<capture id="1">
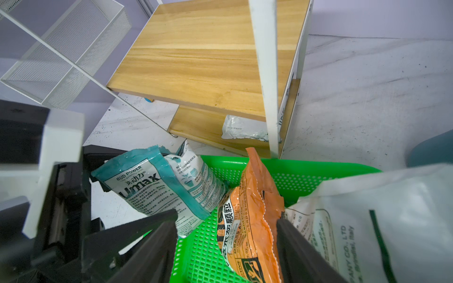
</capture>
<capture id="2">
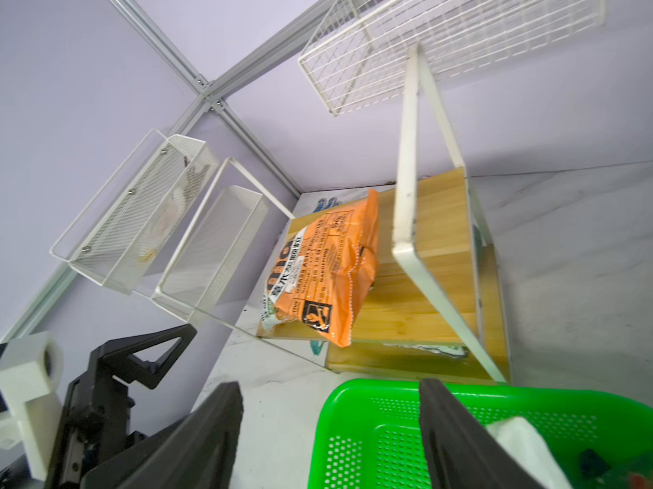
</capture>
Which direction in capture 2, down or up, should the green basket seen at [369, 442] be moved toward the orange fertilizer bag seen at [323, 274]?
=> up
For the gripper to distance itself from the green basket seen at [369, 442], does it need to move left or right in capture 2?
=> left
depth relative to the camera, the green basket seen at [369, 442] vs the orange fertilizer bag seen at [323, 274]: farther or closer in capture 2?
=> farther
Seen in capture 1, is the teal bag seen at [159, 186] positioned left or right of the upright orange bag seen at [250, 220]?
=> left
